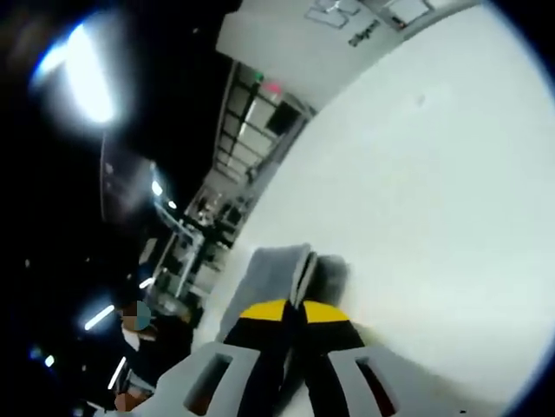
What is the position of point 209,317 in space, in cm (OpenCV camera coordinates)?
(-22.7, 28.3, 42.7)

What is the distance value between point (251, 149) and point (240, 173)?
1.402 meters

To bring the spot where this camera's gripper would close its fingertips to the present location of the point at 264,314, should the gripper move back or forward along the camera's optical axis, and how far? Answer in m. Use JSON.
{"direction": "back", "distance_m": 0.040}

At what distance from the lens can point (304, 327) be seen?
8.0 centimetres

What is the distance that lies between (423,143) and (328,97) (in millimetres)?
2705

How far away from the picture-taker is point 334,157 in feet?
0.954

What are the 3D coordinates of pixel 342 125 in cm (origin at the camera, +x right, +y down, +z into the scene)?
(11.7, -20.2, 35.7)

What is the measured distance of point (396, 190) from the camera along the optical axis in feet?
0.418

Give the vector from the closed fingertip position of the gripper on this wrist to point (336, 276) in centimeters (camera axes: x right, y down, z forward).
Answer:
(2.5, -1.0, 0.6)

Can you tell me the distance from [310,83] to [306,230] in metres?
2.699

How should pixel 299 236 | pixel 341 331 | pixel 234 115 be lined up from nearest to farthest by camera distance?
1. pixel 341 331
2. pixel 299 236
3. pixel 234 115

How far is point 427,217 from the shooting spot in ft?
0.296

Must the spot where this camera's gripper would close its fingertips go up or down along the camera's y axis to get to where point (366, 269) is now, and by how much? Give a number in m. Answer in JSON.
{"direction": "up", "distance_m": 0.020}

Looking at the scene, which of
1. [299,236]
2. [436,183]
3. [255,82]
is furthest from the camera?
[255,82]

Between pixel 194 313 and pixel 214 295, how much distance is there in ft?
0.515

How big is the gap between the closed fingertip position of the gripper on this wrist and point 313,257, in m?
0.027

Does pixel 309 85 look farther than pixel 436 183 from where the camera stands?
Yes

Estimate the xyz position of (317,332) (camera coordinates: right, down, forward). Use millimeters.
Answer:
(13, 54, 73)

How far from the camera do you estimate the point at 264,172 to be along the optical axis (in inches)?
89.60

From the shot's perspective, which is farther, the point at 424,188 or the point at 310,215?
the point at 310,215

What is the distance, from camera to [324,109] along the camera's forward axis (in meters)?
0.773

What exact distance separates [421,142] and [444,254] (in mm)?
107

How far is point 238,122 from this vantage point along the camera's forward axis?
409.9 centimetres

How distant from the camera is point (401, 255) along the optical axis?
0.095 meters

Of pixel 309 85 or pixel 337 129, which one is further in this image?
pixel 309 85

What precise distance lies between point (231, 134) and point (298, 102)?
3.029m

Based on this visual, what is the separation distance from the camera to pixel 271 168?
7.194 ft
